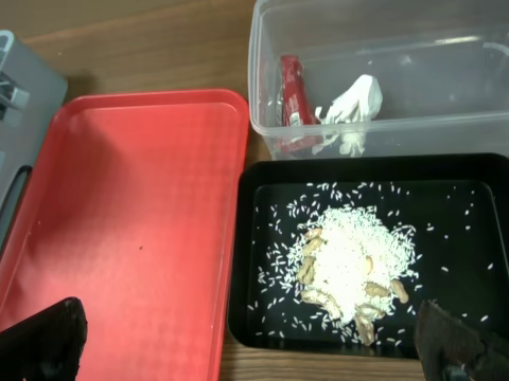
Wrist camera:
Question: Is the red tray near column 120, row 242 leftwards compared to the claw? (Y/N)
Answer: Y

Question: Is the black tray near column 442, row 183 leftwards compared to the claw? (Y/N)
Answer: N

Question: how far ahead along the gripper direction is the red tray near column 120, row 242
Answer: approximately 277 mm

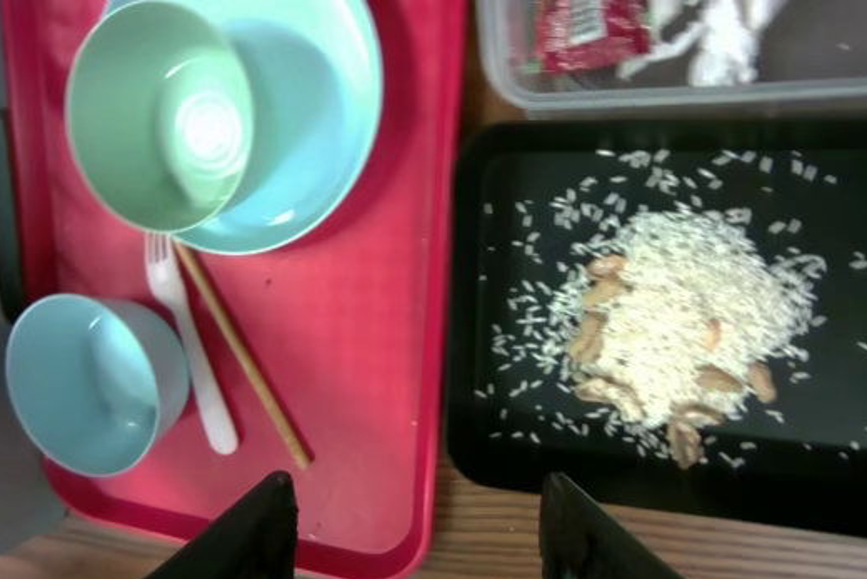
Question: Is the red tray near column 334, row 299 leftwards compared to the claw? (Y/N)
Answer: Y

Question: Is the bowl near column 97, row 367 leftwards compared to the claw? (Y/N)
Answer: Y

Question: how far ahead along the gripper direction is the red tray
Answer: approximately 230 mm

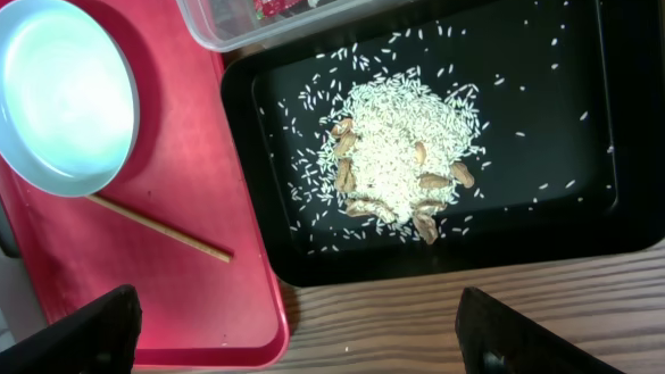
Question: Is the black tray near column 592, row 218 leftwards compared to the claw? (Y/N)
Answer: N

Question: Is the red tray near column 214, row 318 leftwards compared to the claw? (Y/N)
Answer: Y

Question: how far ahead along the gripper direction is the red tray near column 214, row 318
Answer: approximately 208 mm

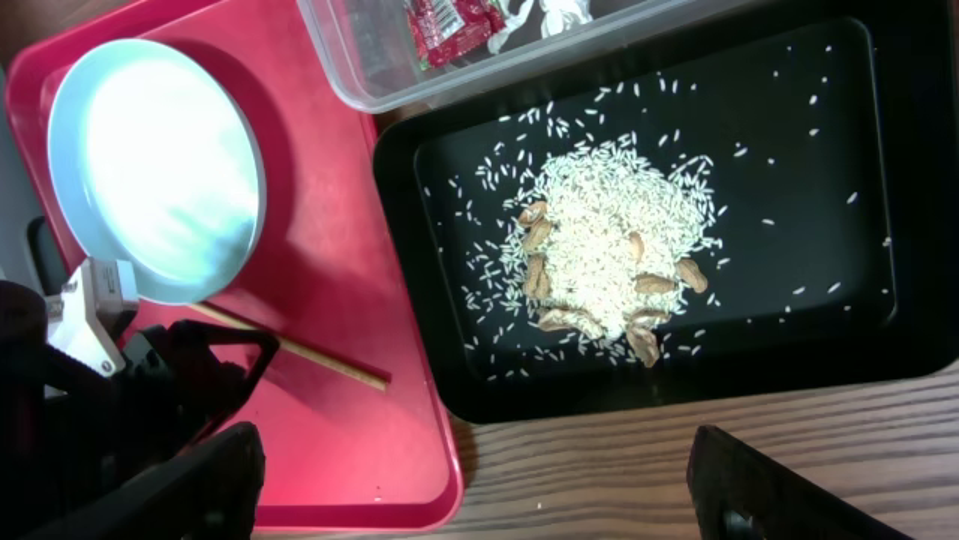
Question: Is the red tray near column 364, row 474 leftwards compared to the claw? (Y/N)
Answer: Y

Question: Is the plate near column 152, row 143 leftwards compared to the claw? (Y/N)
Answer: Y

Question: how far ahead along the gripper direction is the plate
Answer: approximately 286 mm

